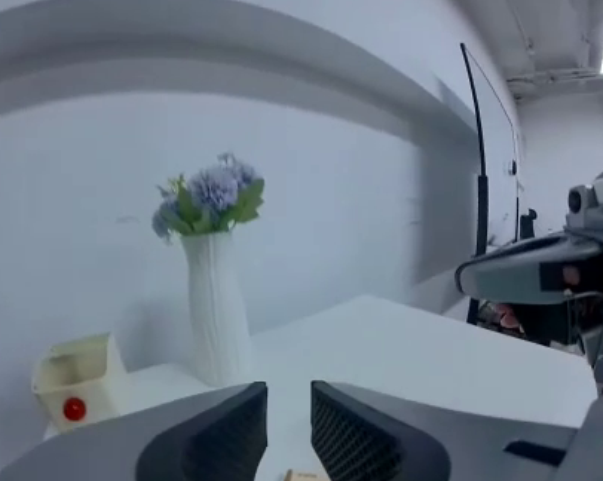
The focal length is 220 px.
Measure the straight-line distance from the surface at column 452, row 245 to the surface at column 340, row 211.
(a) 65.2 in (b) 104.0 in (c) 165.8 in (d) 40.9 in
d

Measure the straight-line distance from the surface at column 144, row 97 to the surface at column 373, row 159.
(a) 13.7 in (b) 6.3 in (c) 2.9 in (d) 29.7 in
d

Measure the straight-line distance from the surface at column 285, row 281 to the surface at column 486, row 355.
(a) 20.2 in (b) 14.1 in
a

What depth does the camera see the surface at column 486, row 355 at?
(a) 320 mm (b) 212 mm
a

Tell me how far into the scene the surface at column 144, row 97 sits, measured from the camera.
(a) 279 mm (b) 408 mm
b

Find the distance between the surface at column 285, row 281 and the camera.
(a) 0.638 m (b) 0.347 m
a

